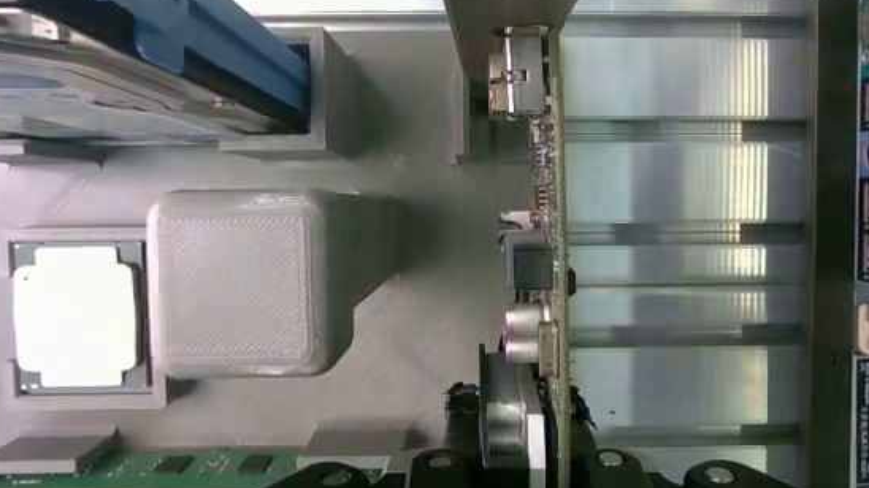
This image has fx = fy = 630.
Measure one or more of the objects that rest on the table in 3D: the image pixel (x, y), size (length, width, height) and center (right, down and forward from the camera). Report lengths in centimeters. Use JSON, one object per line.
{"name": "gray plastic block", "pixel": [338, 86], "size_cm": [4.8, 2.8, 4.0], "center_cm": [-3.9, -4.0, 21.4]}

